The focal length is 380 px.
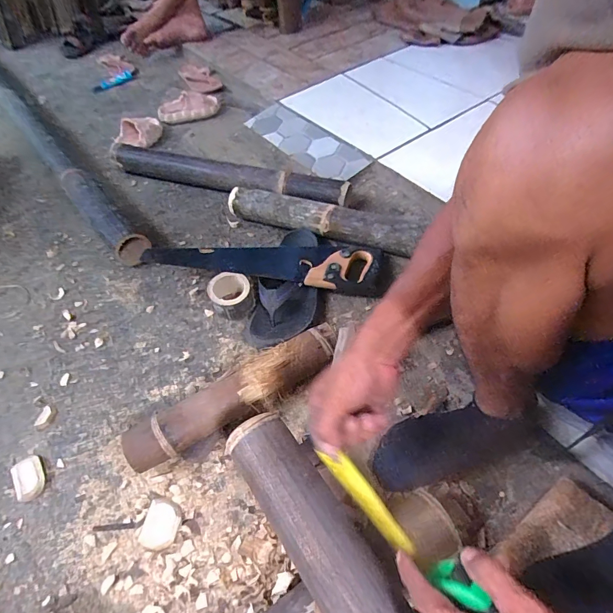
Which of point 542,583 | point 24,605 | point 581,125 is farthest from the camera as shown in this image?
point 24,605

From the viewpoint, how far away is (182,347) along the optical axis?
0.682 meters

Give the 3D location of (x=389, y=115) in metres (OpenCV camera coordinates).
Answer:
(0.252, -0.565, 1.169)

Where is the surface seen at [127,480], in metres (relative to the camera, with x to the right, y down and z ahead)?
(-0.261, 0.258, 0.545)

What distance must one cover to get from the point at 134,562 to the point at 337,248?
2.019ft

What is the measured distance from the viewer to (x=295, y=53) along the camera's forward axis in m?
1.303

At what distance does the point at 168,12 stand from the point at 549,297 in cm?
156.6

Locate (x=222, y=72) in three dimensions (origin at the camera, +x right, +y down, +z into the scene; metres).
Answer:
(-0.270, -0.750, 1.287)

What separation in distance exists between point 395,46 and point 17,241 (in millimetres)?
1225

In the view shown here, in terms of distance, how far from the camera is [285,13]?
1.615 m

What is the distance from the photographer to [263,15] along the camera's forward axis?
4.941 feet

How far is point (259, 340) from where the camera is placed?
2.103 ft

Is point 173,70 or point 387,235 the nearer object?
point 387,235

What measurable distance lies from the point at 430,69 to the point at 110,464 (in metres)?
1.389

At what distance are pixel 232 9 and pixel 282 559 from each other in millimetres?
1809

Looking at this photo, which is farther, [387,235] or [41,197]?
[41,197]

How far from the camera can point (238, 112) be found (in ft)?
3.739

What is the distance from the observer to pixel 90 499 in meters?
0.531

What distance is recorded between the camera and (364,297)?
0.722 meters

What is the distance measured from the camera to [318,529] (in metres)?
0.390

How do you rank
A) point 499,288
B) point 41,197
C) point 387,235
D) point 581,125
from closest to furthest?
point 581,125
point 499,288
point 387,235
point 41,197

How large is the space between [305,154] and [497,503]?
2.743 ft

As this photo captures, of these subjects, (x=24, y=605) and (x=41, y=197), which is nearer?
(x=24, y=605)
